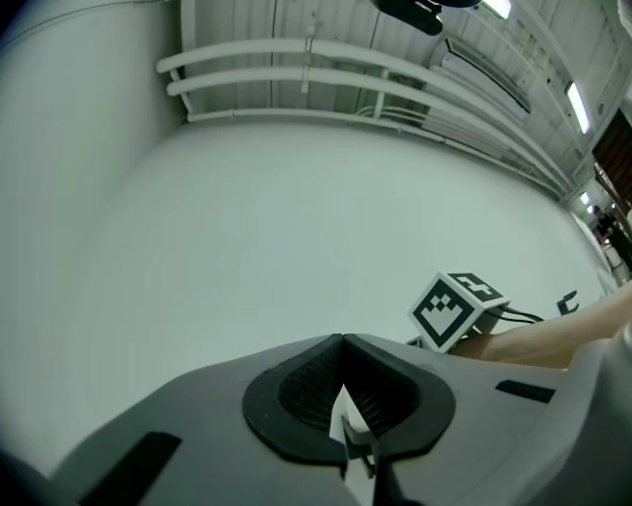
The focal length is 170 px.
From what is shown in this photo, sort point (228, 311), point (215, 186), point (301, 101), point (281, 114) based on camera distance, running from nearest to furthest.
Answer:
1. point (228, 311)
2. point (215, 186)
3. point (281, 114)
4. point (301, 101)

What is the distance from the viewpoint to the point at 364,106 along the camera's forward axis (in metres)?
1.120

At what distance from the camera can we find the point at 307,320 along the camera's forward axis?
0.356m

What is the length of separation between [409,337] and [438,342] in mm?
255

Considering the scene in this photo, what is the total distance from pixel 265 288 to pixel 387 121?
1.300 m

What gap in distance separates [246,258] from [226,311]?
0.138 m

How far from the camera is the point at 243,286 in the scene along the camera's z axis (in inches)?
15.25

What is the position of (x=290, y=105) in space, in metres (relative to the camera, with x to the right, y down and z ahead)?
(-0.229, -1.169, 1.129)

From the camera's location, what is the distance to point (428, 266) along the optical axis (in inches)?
17.64

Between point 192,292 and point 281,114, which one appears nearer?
point 192,292

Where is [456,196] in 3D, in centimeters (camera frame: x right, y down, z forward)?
(69.6, -28.7, 68.0)

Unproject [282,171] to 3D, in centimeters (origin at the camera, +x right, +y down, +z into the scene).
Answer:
(-13.7, -32.1, 65.1)

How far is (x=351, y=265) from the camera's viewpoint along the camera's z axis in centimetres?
43.8

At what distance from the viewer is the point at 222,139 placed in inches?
32.15

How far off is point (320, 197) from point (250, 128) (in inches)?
31.52

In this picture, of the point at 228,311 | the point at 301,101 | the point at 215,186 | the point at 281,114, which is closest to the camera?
the point at 228,311

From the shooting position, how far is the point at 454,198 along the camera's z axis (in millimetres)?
663

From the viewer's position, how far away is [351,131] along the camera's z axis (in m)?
0.974

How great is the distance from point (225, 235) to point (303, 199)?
267 millimetres

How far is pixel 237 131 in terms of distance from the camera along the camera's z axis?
884mm

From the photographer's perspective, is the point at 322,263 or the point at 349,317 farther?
the point at 322,263

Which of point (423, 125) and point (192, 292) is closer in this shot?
point (192, 292)

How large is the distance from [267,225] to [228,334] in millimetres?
297
